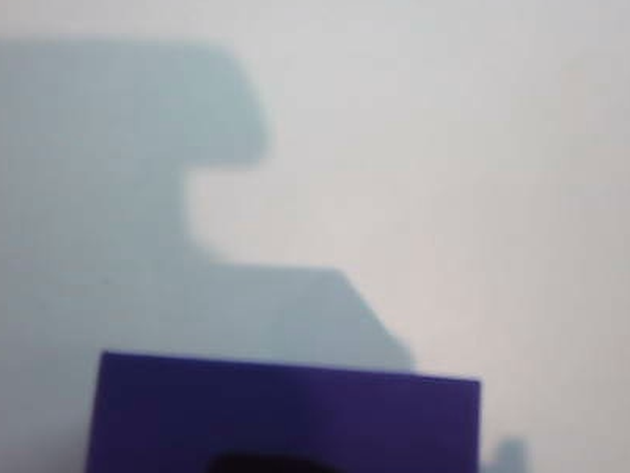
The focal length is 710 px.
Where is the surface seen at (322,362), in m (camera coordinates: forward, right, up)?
(0.162, 0.002, -0.029)

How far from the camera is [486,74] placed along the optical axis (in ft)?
0.552

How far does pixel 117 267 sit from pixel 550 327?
100mm

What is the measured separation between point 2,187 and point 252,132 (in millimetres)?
56

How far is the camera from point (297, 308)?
0.163 metres

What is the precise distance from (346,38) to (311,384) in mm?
100

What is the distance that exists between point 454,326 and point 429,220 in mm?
25

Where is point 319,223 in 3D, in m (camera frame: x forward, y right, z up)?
(0.164, 0.001, 0.003)

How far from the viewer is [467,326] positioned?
6.48 inches

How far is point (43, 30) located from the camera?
6.41 inches

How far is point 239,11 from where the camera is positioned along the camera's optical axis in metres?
0.166

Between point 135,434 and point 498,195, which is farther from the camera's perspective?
point 498,195

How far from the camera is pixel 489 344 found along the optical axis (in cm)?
16.5

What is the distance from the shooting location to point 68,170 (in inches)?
6.35

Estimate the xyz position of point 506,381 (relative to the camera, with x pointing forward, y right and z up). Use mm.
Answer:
(164, 45, -34)

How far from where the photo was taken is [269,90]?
0.165 meters

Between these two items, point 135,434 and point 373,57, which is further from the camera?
point 373,57

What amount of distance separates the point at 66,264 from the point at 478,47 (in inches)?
4.21

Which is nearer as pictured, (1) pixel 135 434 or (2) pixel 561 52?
(1) pixel 135 434

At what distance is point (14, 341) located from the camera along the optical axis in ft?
0.520

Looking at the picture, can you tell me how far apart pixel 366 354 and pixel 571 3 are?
9.8 centimetres
